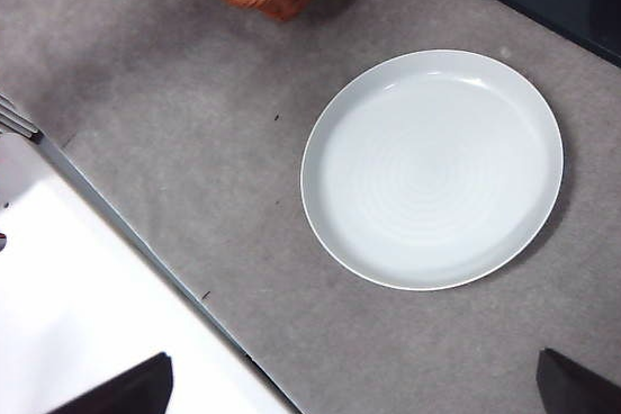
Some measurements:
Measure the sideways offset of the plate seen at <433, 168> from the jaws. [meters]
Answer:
0.057 meters to the right
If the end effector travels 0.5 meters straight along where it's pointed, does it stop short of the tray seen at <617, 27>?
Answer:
no
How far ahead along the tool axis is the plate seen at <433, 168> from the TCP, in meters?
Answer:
0.265 meters
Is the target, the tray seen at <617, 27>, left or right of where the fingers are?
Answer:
right
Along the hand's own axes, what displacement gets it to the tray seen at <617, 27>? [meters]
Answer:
0.186 meters to the right, 0.085 meters up, 0.291 meters forward
